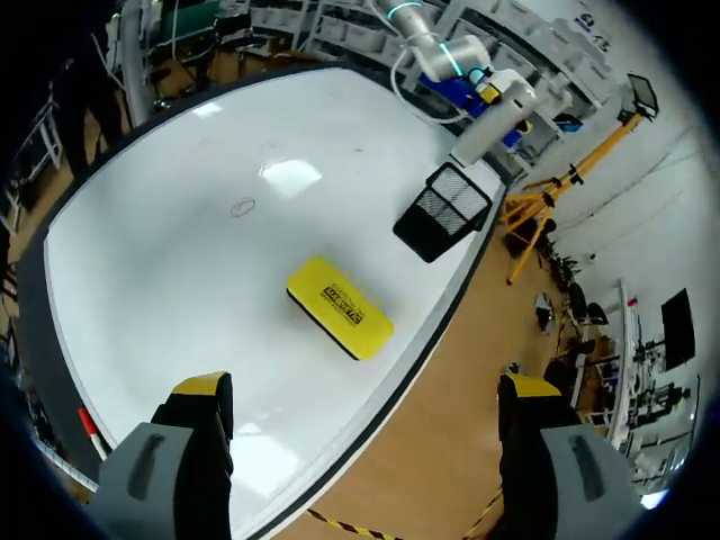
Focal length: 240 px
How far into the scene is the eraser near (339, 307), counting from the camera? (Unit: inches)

8.8 inches.

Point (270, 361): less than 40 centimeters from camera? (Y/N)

Y.

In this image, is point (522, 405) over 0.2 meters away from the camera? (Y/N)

N.

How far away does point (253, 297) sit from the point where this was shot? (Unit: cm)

22.3 centimeters.

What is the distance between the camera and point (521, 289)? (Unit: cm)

158.7 centimeters.

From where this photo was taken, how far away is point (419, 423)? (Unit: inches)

38.6 inches.

